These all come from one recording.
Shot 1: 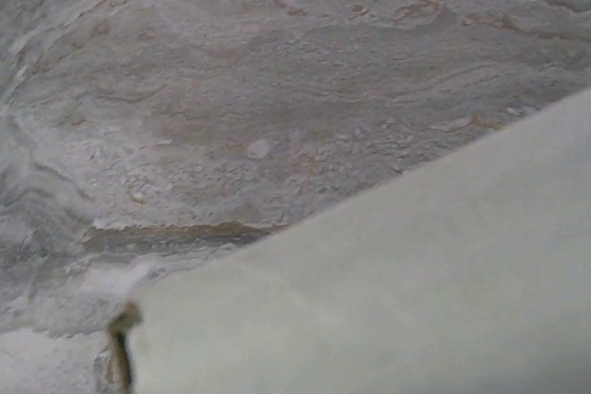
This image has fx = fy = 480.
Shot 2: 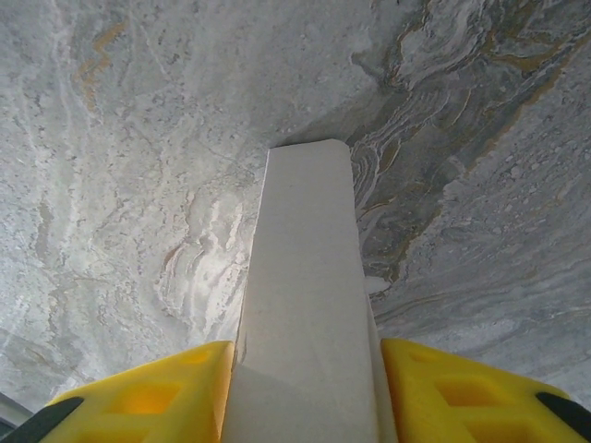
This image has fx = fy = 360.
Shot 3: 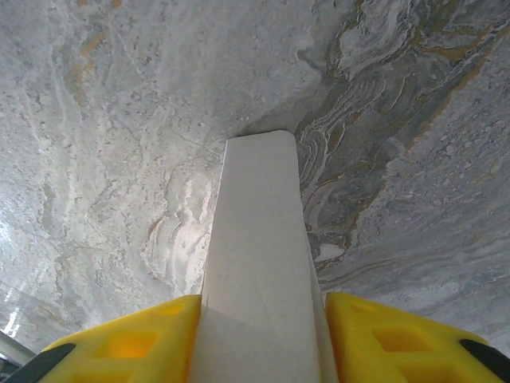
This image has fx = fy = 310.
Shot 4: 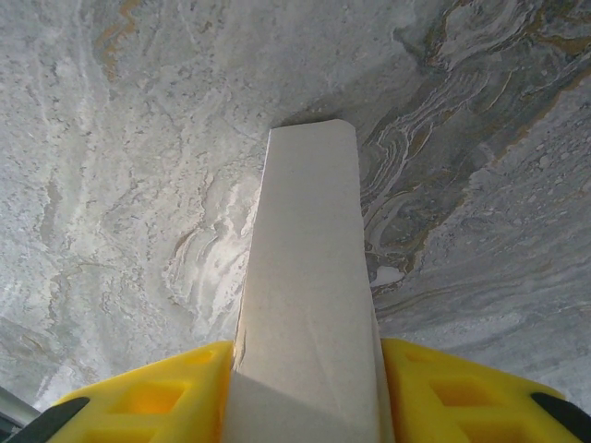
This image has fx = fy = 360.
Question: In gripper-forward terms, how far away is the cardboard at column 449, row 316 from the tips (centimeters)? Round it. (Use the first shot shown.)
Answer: The cardboard at column 449, row 316: 5 cm.

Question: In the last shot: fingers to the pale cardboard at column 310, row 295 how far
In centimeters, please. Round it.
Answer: Roughly 2 cm.

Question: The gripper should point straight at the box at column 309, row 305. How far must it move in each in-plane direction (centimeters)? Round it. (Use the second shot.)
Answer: Shift it 0 cm to the right and 2 cm up.

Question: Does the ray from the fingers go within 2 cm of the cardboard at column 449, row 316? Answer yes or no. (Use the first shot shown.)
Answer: no

